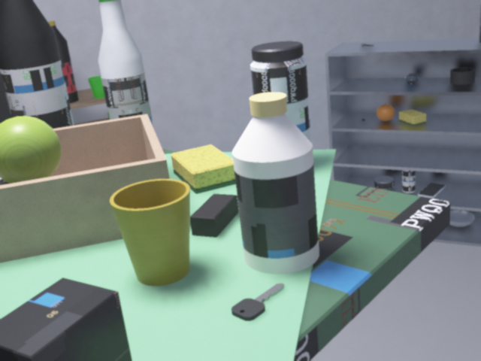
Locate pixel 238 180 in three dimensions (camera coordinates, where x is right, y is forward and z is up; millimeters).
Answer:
(-2, 496, 0)

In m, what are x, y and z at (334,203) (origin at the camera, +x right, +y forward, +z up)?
(0.100, 0.636, -0.024)

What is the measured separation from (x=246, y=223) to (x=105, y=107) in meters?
2.503

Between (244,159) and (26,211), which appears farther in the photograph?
(26,211)

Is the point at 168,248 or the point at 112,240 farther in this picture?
the point at 112,240

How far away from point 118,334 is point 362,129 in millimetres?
2176

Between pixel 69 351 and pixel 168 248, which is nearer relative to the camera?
pixel 69 351

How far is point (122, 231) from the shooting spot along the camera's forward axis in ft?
1.623

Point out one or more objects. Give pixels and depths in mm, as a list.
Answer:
- block (214, 215): 580 mm
- bottle (121, 66): 801 mm

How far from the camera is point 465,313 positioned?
6.540 ft

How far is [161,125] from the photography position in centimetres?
301.1

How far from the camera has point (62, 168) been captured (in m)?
0.757

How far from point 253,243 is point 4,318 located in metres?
0.227

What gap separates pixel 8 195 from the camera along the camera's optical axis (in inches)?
22.08

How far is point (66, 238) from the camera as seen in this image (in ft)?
1.931

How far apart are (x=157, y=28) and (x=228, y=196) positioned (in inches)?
93.97

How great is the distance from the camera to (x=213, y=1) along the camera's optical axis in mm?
2907

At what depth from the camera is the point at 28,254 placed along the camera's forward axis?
0.585 metres
